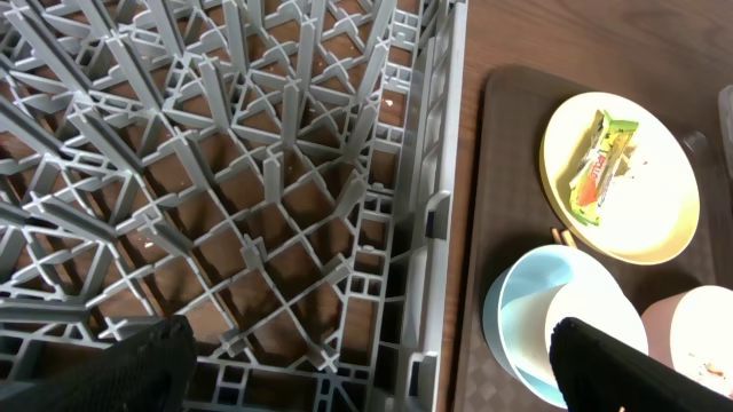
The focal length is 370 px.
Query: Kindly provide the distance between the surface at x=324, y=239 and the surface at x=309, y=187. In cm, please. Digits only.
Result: 4.6
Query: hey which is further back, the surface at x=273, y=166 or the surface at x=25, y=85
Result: surface at x=25, y=85
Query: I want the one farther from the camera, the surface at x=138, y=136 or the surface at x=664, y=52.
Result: surface at x=664, y=52
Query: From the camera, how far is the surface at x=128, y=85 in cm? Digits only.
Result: 30.1
